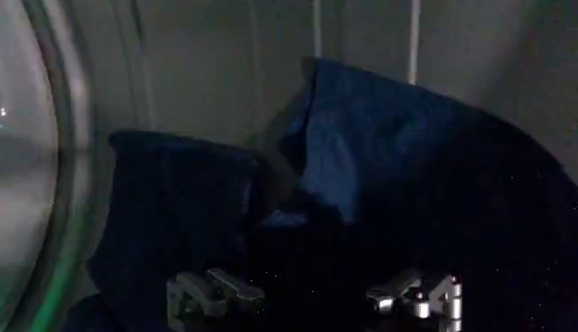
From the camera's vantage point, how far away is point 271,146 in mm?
212

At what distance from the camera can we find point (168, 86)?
8.82 inches

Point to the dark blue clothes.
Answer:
(379, 161)

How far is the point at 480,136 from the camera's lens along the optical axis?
18.0 centimetres
